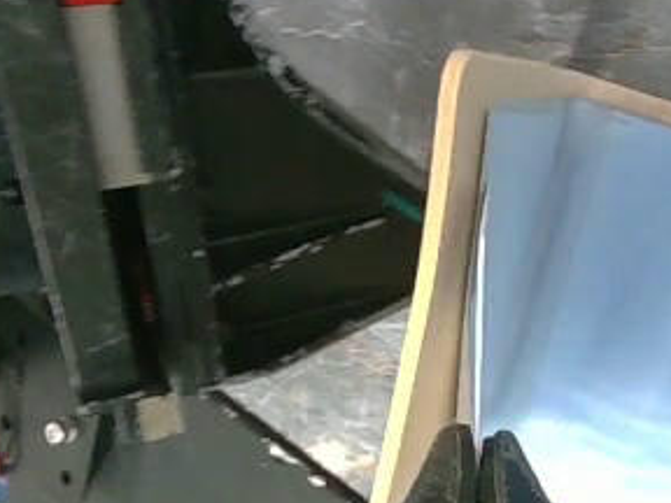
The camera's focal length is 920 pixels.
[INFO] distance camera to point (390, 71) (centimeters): 25.4
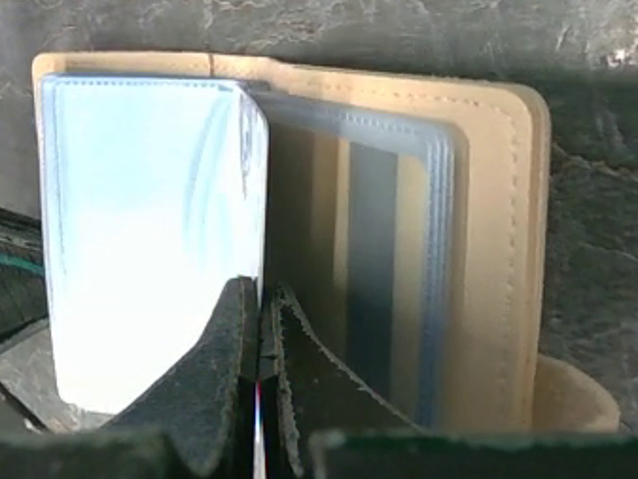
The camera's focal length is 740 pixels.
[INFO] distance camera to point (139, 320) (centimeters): 19.2
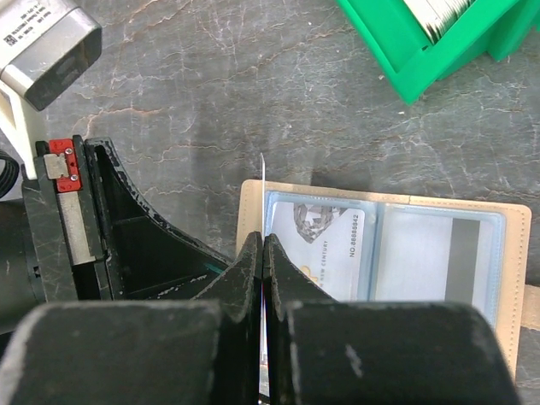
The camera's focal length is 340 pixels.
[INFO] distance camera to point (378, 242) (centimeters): 19.6
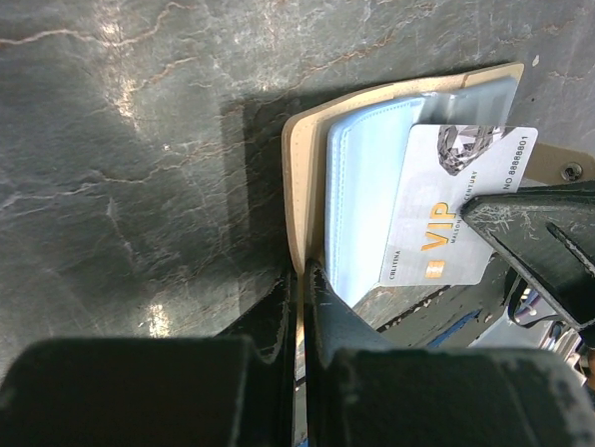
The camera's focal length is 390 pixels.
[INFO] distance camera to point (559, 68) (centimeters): 23.4
